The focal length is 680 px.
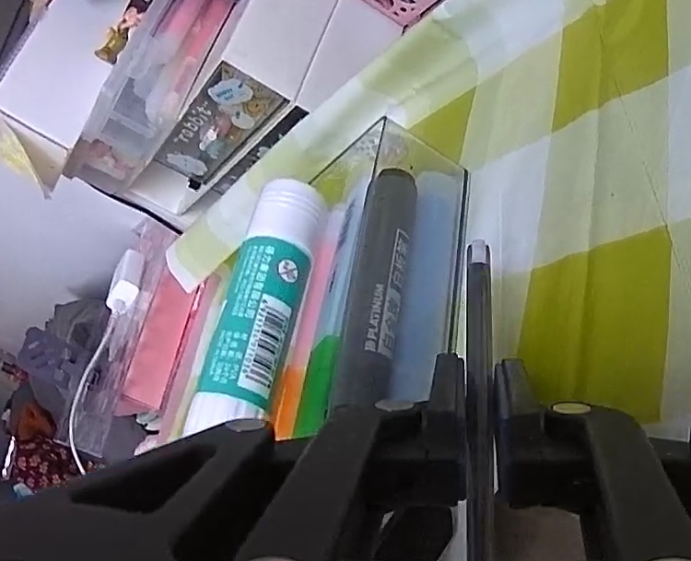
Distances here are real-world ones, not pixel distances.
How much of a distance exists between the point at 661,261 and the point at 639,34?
0.094 m

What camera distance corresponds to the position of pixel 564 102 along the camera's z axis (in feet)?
0.778

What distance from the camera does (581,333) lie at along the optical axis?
0.185 m

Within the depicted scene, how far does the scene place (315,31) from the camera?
1.295 ft

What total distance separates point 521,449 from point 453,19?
0.249 m

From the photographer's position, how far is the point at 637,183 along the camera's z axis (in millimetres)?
187

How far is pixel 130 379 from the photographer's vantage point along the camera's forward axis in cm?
73.8

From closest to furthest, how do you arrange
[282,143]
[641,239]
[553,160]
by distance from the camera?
[641,239], [553,160], [282,143]

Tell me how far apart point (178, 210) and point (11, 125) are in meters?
0.174

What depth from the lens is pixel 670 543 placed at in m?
0.060

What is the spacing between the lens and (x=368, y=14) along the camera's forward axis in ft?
1.366

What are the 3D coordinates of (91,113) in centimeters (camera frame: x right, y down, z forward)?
(-17.1, -10.4, 42.3)

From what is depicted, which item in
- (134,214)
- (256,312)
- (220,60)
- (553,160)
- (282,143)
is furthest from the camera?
(134,214)

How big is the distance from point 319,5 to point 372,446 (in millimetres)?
364

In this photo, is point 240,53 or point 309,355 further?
point 240,53

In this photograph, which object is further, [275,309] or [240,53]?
[240,53]

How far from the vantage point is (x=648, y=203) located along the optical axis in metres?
0.180

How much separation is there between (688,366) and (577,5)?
171 millimetres

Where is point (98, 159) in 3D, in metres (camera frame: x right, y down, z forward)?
(-0.187, -0.085, 0.486)

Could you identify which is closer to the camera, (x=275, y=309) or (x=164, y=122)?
(x=275, y=309)

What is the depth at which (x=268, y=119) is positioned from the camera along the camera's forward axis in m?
0.400

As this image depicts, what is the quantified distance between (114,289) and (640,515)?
2.677ft

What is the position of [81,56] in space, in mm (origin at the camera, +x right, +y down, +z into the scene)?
(-194, -152, 449)
